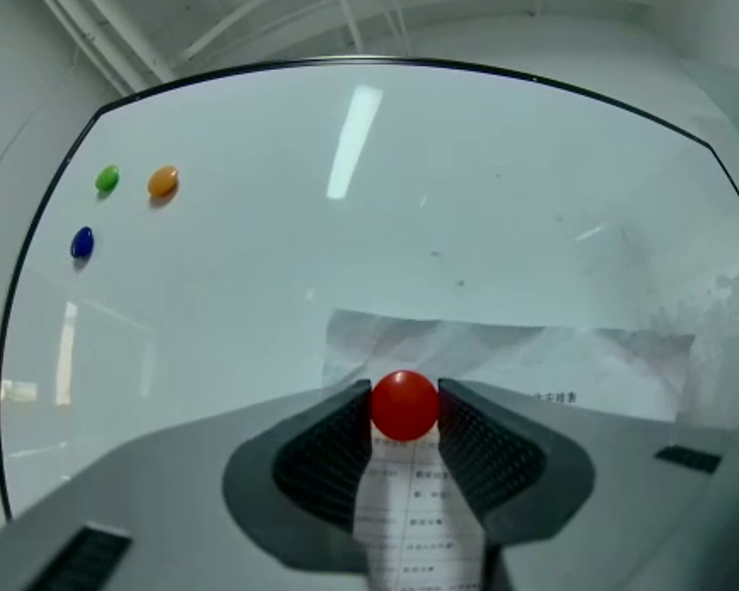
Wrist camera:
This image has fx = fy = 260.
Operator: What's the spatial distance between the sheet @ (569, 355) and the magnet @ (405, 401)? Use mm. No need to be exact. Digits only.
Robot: 110
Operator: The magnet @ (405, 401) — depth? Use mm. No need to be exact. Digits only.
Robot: 107
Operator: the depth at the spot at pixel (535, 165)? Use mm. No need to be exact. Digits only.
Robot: 176
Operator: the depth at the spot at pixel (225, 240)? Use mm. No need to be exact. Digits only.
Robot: 160
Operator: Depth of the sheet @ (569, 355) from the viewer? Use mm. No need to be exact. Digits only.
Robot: 132
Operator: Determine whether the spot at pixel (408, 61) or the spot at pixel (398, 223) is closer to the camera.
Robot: spot at pixel (398, 223)
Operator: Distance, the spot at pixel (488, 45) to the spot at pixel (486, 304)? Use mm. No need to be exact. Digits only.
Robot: 1808
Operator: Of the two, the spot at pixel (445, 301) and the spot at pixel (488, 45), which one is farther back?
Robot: spot at pixel (488, 45)
